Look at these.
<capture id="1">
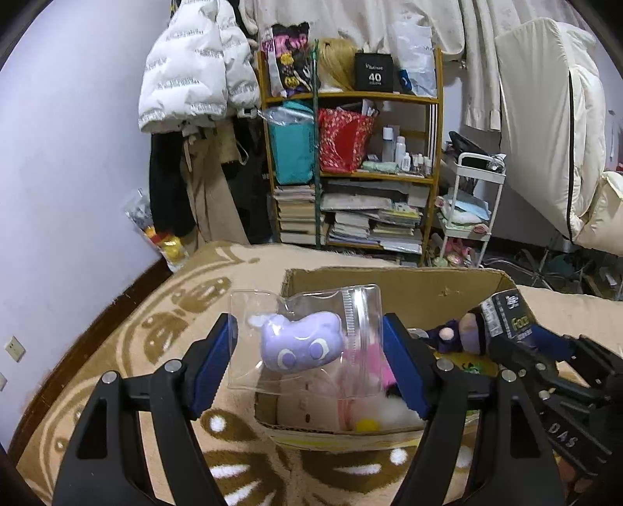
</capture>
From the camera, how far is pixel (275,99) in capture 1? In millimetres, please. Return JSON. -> {"estimate_mm": 787}
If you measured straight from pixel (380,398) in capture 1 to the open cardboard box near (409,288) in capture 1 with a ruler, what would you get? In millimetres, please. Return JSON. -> {"estimate_mm": 114}
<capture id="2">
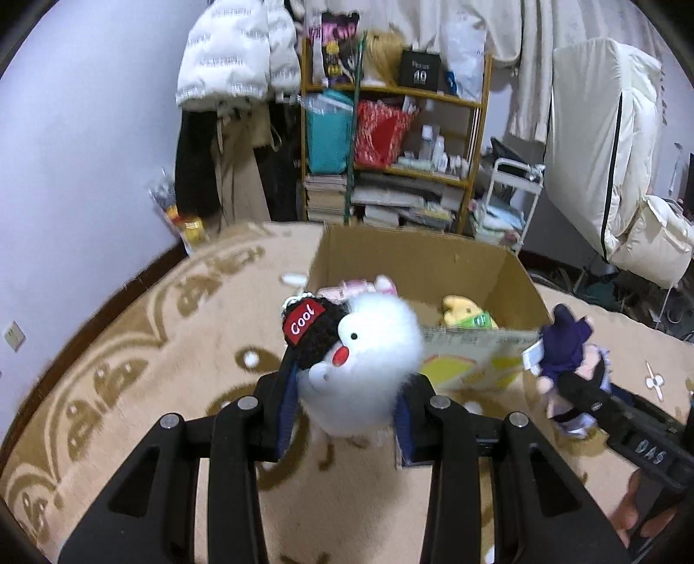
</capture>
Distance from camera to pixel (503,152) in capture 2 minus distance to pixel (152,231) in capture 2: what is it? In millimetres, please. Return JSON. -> {"estimate_mm": -281}
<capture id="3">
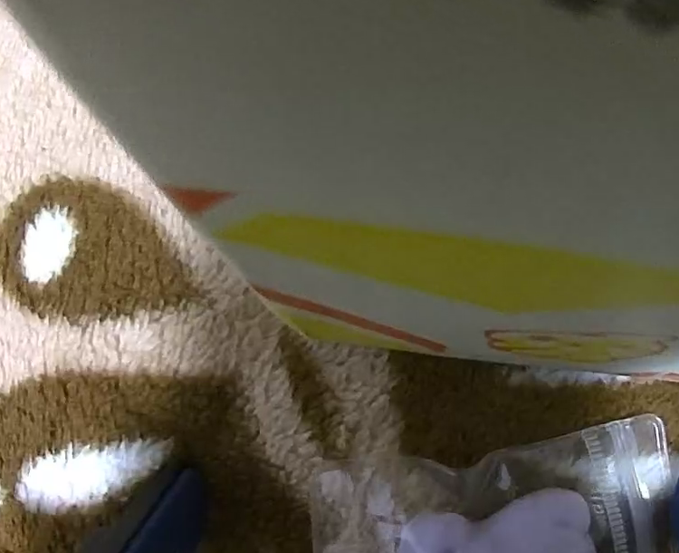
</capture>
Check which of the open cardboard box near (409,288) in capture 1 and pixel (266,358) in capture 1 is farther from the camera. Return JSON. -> {"estimate": "open cardboard box near (409,288) in capture 1"}
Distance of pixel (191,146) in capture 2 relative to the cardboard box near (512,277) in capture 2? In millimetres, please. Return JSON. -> {"estimate_mm": 1057}
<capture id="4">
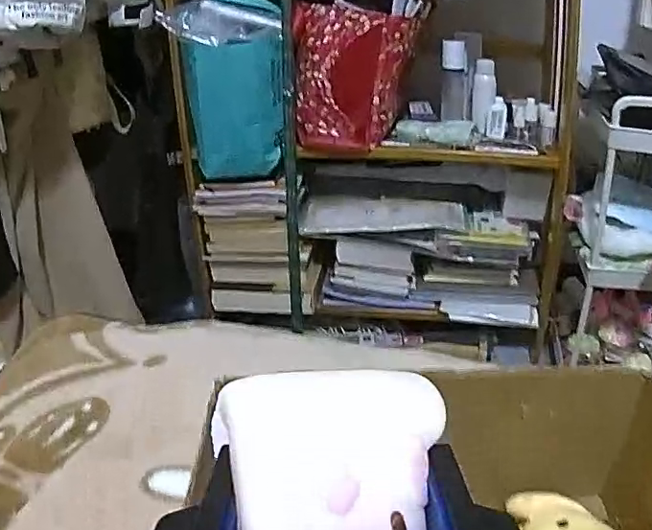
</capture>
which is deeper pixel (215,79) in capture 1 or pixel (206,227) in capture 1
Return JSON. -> {"estimate": "pixel (206,227) in capture 1"}
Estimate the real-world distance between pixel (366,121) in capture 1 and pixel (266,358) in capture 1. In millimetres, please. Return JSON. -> {"estimate_mm": 908}
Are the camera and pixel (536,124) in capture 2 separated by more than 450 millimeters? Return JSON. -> {"estimate": true}
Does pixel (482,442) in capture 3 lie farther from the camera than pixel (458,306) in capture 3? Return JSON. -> {"estimate": true}
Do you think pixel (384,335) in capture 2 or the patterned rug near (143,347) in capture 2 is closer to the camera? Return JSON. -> {"estimate": "pixel (384,335) in capture 2"}
